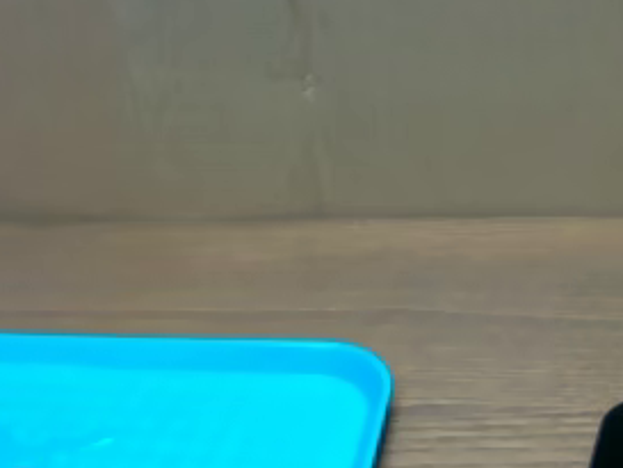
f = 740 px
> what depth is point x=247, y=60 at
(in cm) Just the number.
61.4
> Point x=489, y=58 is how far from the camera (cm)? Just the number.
56.1
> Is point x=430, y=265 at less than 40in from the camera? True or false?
True.
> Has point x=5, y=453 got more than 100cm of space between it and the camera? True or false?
False.
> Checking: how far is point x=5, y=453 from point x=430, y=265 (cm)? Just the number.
30.2
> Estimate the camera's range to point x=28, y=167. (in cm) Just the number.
72.0
